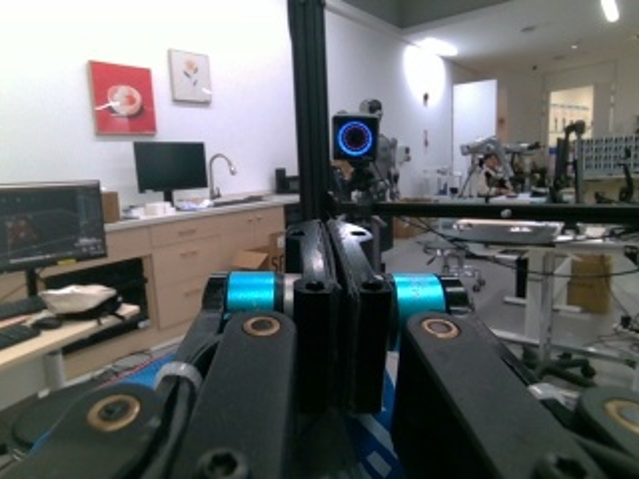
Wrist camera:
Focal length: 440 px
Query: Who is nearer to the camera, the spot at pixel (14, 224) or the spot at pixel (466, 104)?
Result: the spot at pixel (14, 224)
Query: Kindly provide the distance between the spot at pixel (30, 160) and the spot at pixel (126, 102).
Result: 0.80 meters
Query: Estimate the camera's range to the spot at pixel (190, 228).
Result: 2.91 meters
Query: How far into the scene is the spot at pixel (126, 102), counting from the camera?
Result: 3.00 meters
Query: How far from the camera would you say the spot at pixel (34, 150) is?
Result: 2.52 meters
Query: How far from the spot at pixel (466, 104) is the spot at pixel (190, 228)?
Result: 4.00 meters
